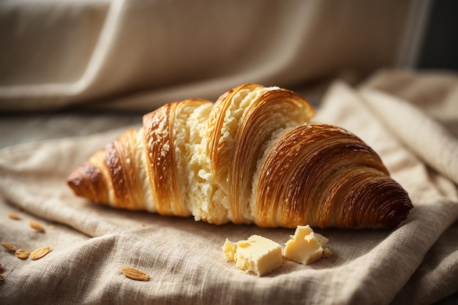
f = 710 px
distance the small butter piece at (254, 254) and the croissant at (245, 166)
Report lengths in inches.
Around 1.8 in
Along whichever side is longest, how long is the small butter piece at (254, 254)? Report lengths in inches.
Around 1.0 in
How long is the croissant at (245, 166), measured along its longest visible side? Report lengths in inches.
Around 5.9 in
